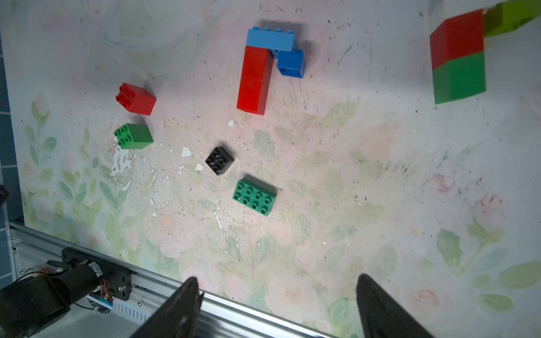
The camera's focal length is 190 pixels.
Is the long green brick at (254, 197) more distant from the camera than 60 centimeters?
No
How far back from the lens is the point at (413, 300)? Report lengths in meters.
The point at (413, 300) sits about 0.278 meters away.
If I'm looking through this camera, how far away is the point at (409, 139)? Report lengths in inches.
9.9 inches.
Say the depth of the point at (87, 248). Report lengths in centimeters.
The point at (87, 248) sits about 44.6 centimeters away.
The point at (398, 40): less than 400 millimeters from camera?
Yes
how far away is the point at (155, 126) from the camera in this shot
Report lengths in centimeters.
Roughly 35.5 centimeters.
